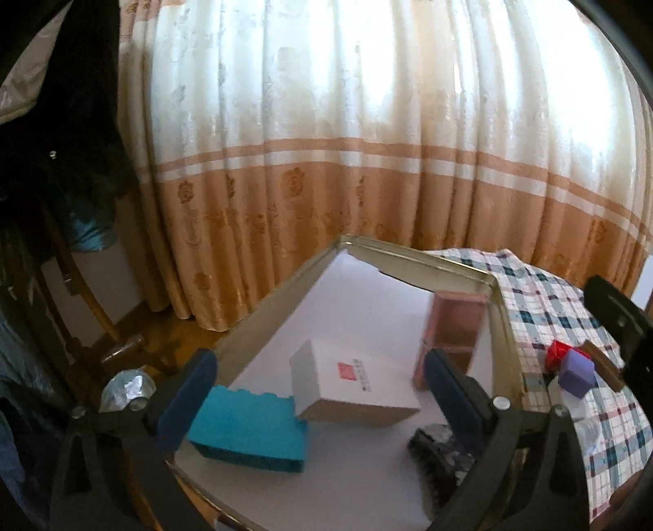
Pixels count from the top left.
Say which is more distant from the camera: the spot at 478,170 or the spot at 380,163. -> spot at 380,163
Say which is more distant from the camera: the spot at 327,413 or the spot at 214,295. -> spot at 214,295
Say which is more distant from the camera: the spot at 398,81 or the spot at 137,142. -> spot at 137,142
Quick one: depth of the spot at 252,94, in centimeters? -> 50.4
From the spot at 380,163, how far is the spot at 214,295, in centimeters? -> 75.4
